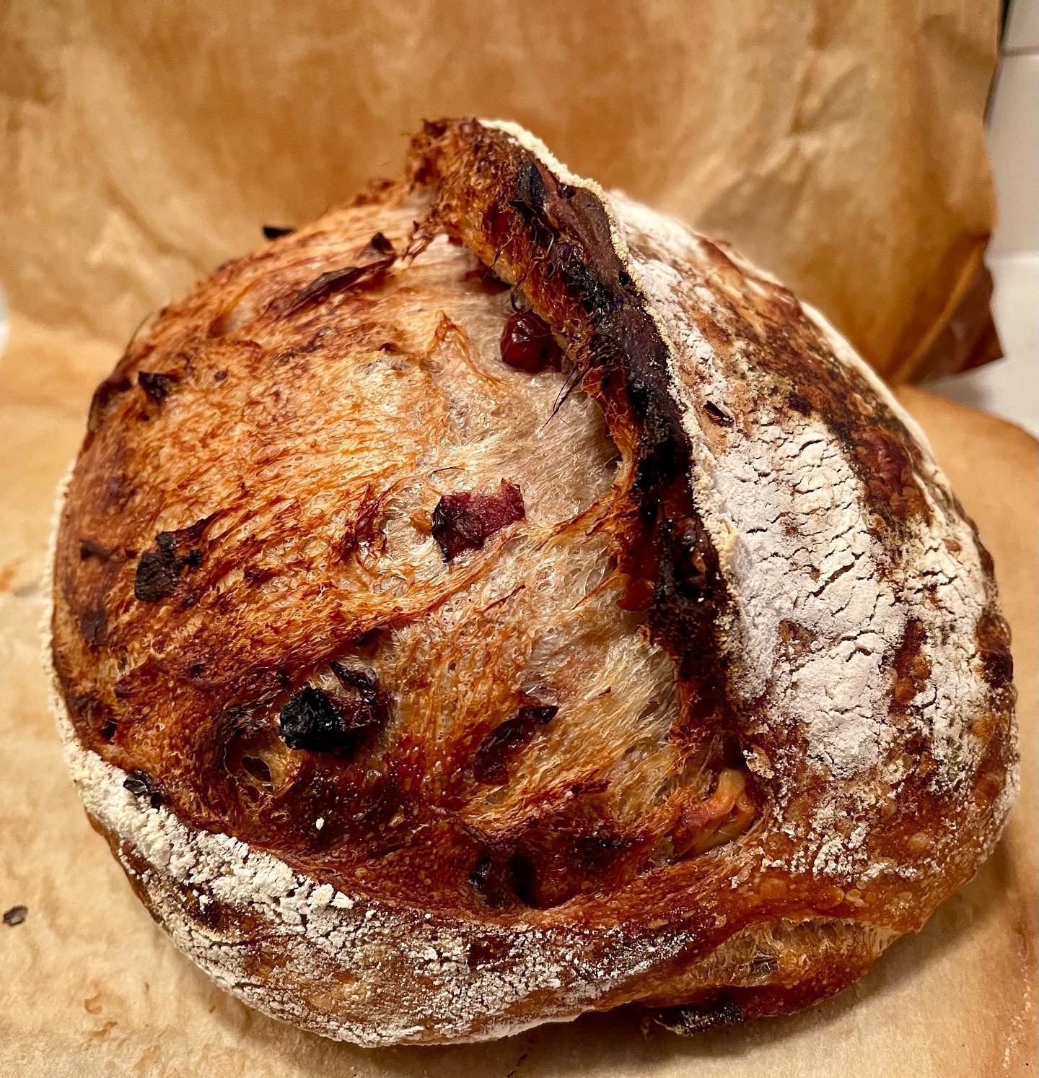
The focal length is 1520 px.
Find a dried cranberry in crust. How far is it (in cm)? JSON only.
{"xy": [474, 518], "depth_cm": 33.1}
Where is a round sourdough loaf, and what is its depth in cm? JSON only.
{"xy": [523, 624], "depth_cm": 32.6}
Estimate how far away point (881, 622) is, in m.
0.334
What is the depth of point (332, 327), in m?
0.363
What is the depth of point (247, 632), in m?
0.333
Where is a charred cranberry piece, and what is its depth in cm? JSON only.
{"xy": [334, 714], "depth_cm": 32.3}
